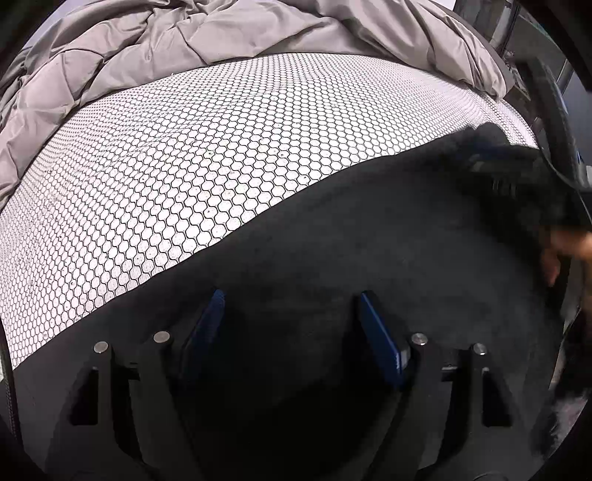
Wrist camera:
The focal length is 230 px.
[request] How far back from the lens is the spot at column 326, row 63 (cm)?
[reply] 26.1
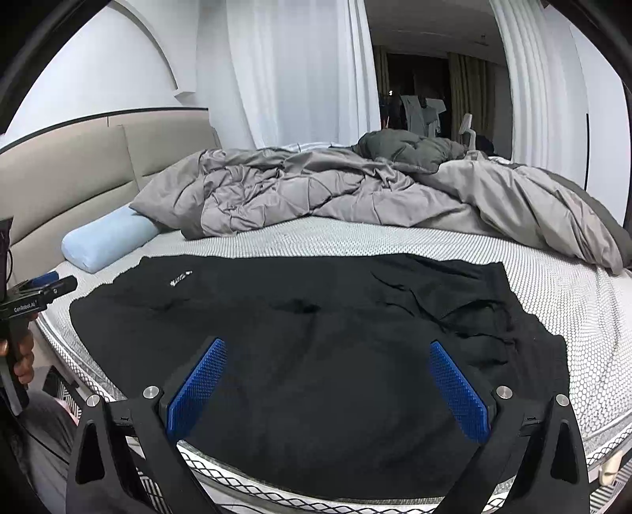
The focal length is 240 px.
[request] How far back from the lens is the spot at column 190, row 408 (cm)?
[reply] 7.0
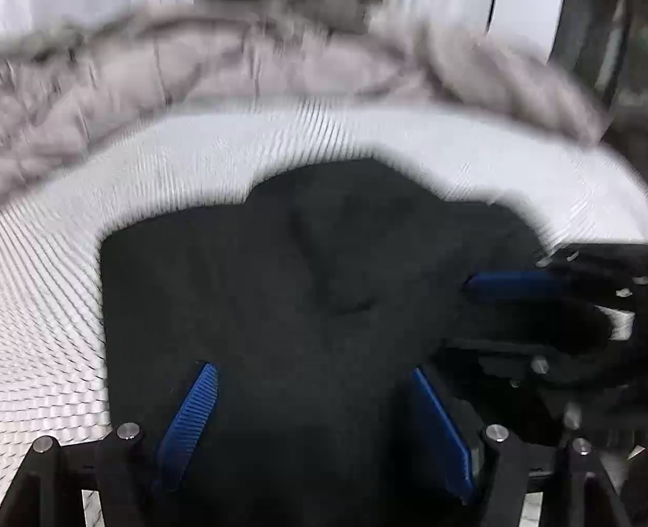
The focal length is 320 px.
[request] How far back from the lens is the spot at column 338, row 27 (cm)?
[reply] 54.4
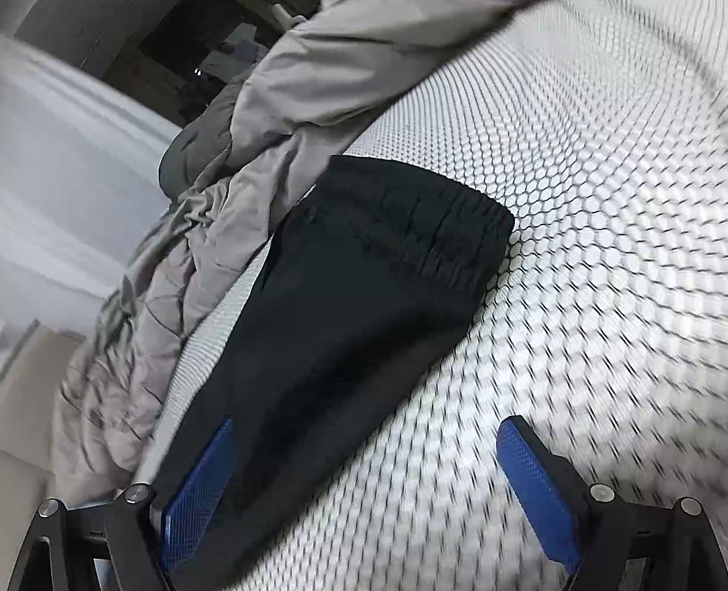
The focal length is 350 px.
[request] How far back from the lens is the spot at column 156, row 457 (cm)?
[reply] 58.8
